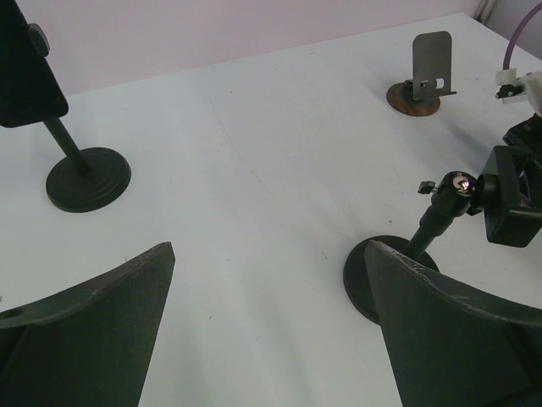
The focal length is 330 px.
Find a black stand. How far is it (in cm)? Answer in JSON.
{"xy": [91, 177], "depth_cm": 45.6}
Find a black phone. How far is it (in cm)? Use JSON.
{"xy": [32, 97], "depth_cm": 34.1}
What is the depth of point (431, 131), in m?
0.543
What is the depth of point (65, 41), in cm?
52.8
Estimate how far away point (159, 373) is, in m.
0.327
